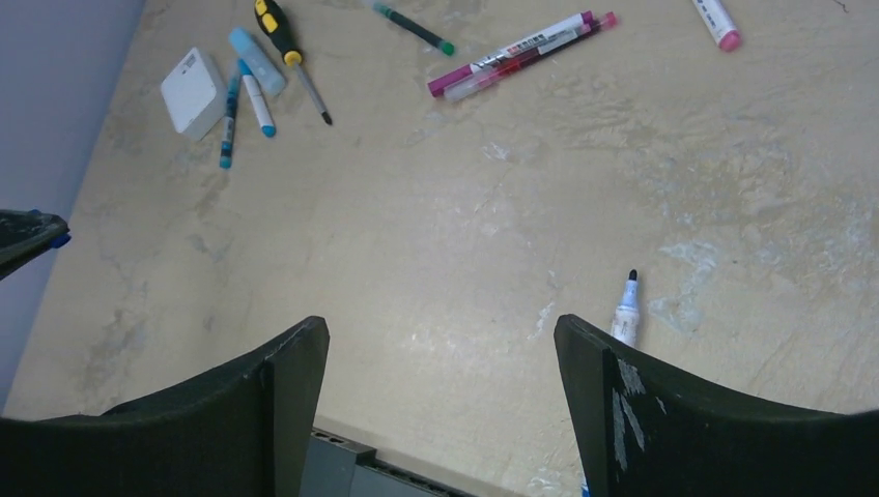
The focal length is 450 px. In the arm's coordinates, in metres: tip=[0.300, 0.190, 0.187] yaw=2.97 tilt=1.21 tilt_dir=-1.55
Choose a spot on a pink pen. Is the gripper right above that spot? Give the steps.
Pink pen: pixel (577, 20)
Spot straight below the gripper: (561, 375)
Offset right in the image ≈ 0.042 m
Offset up in the image ≈ 0.256 m
Image right, in the arm's axes = (cos(yaw), sin(yaw)) = (cos(2.97), sin(2.97)) = (-0.985, 0.171)
Image up, in the arm's axes = (-sin(yaw), cos(yaw)) = (-0.171, -0.985)
Move = offset right × image right + offset up × image up = 0.042 × (-0.985, 0.171) + 0.256 × (-0.171, -0.985) = (-0.085, -0.245) m
Goal = tip + move = (0.300, 0.190) + (-0.085, -0.245) = (0.215, -0.055) m
Length of the move = √((-0.085)² + (-0.245)²) = 0.259 m
Lined up (within 0.02 m)? 0.259 ≥ 0.02, so no
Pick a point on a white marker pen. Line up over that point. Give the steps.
White marker pen: pixel (725, 31)
Spot straight below the gripper: (561, 375)
Offset right in the image ≈ 0.131 m
Offset up in the image ≈ 0.209 m
Image right, in the arm's axes = (cos(yaw), sin(yaw)) = (cos(2.97), sin(2.97)) = (-0.985, 0.171)
Image up, in the arm's axes = (-sin(yaw), cos(yaw)) = (-0.171, -0.985)
Move = offset right × image right + offset up × image up = 0.131 × (-0.985, 0.171) + 0.209 × (-0.171, -0.985) = (-0.165, -0.183) m
Goal = tip + move = (0.300, 0.190) + (-0.165, -0.183) = (0.135, 0.007) m
Length of the move = √((-0.165)² + (-0.183)²) = 0.246 m
Lined up before the move (within 0.02 m)? 0.246 ≥ 0.02, so no
